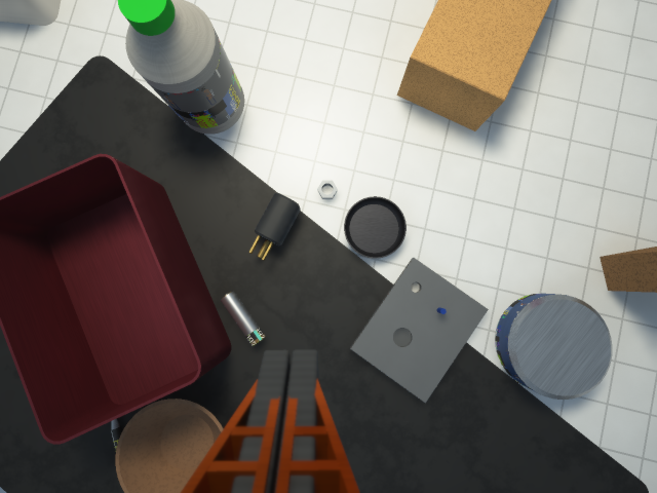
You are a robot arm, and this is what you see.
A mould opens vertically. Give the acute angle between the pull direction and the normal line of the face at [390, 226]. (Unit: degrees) 0
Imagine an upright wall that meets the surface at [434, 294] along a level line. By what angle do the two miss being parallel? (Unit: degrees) 90
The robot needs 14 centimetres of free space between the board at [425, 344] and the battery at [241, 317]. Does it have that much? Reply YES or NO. NO
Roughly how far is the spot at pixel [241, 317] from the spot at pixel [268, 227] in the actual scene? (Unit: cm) 8
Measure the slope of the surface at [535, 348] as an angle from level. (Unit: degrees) 0
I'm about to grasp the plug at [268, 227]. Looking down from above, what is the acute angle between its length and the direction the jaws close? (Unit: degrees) 62
